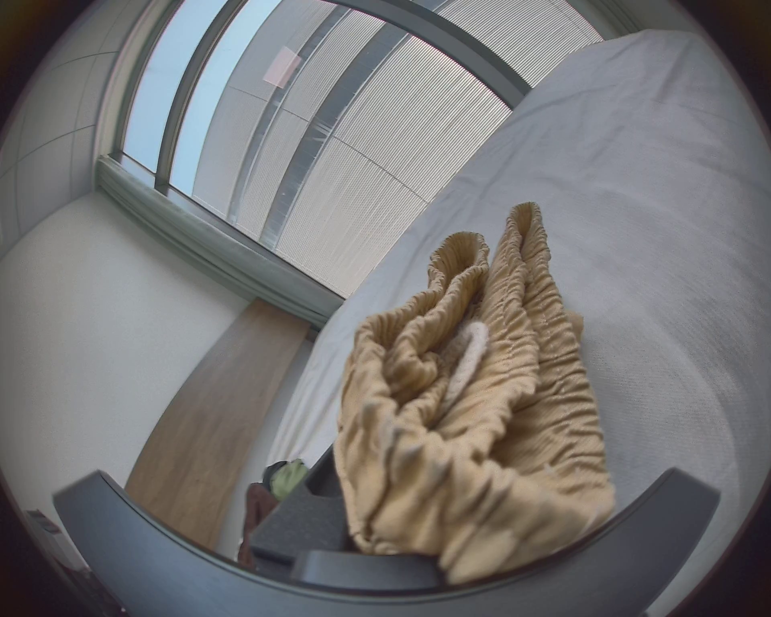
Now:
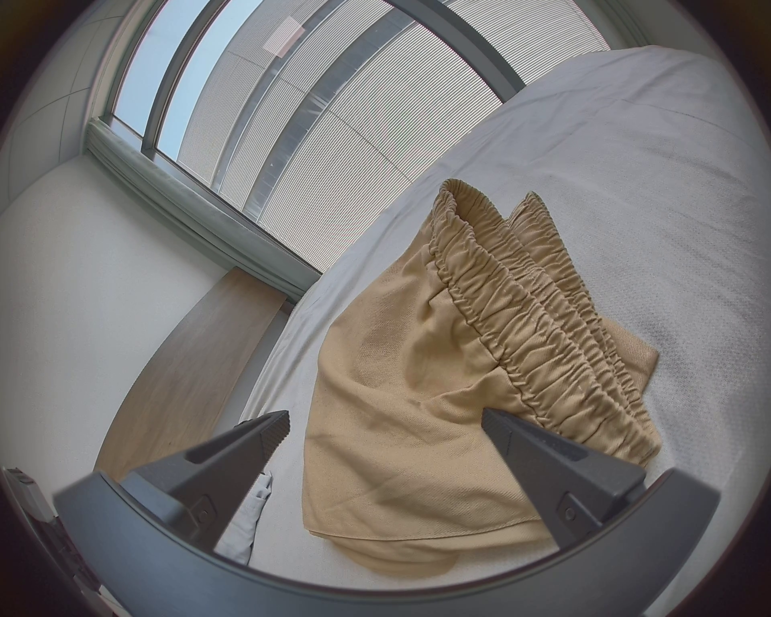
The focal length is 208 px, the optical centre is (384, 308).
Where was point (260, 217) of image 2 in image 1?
[277, 245]
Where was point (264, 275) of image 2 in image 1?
[285, 304]
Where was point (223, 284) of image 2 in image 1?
[245, 316]
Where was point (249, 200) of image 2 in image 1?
[265, 230]
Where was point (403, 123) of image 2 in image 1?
[413, 140]
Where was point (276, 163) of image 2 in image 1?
[289, 192]
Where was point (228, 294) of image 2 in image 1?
[251, 326]
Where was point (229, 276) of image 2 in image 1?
[251, 307]
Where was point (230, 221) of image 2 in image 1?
[247, 253]
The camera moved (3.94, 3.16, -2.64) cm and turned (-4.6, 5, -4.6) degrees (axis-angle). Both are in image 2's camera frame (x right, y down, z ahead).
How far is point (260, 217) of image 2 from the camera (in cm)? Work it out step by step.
In image 1: (277, 245)
Lens distortion: too large to triangulate
Depth ≈ 102.9 cm
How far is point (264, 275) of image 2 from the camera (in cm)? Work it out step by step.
In image 1: (285, 304)
Lens distortion: too large to triangulate
Depth ≈ 112.0 cm
